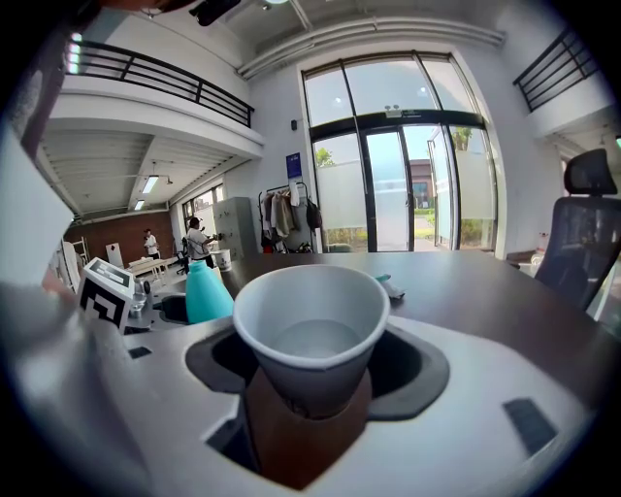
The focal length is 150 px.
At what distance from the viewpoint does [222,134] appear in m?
1.823

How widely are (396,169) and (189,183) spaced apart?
5704 millimetres

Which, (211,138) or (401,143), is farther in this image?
(401,143)

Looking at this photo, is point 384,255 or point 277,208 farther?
point 277,208

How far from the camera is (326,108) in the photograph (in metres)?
2.257

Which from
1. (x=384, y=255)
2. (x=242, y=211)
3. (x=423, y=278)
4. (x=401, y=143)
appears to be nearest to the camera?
(x=423, y=278)

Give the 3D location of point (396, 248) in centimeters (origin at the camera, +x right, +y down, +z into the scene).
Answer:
(148.1, 11.2, 239.8)

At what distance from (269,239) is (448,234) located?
3286 mm

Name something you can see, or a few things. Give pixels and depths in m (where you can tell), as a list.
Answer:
- cup (310, 330)
- container (206, 291): 0.159 m

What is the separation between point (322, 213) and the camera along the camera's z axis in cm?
277.8

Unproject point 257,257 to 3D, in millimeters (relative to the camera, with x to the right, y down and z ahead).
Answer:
(-292, 79, 738)

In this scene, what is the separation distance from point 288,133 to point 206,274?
3056 millimetres

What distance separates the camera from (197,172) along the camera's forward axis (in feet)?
10.250

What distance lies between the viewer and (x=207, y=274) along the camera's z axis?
0.166 metres

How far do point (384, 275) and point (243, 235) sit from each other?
3.025m

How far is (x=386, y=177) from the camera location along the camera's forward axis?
220.0 cm

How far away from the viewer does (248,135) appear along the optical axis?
221.3 centimetres

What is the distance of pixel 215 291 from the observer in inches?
6.59
